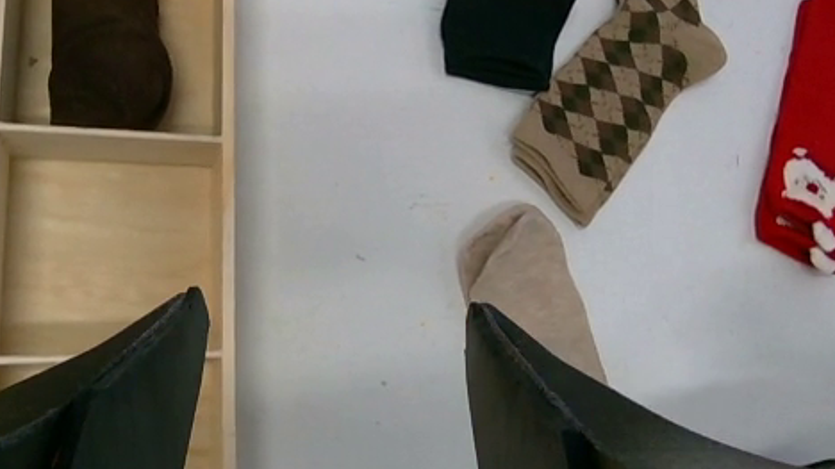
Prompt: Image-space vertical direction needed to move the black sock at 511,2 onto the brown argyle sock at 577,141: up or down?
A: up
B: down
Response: B

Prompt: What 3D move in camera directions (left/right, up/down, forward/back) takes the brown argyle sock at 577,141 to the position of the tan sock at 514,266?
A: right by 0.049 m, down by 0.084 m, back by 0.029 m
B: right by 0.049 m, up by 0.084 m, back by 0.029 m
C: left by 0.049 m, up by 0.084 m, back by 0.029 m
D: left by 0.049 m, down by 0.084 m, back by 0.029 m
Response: D

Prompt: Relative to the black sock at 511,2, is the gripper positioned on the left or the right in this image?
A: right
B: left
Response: B

